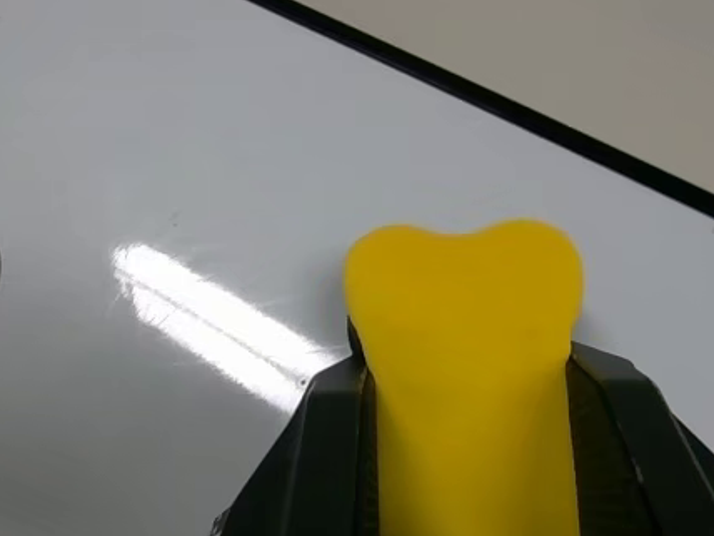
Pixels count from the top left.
[INFO] the spot at pixel (432, 418) observed depth (m): 0.089
[INFO] the spot at pixel (626, 231) distance to camera (m): 0.116
[INFO] the spot at pixel (279, 141) depth value (m): 0.132
[INFO] camera-to-spot at pixel (109, 261) distance (m): 0.128
